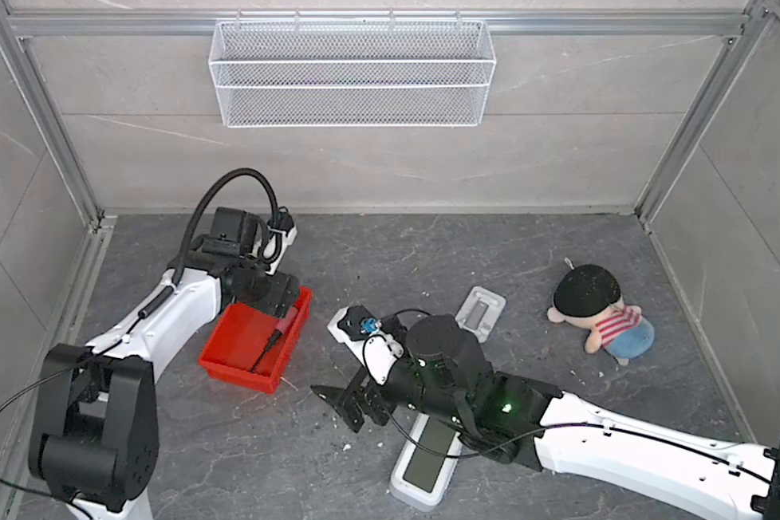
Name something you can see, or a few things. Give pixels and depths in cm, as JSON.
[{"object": "white wire mesh basket", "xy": [258, 83], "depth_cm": 95.9}, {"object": "plush doll black hat", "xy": [586, 288], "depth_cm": 100.0}]
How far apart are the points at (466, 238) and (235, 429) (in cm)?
59.2
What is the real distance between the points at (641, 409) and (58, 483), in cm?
85.8
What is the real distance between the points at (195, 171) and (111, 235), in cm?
22.3
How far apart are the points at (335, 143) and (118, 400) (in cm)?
76.7
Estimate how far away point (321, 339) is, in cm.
103.3
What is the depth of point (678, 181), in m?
1.184
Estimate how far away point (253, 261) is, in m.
0.819
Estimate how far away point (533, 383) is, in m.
0.592
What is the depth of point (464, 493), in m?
0.863
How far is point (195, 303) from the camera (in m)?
0.631
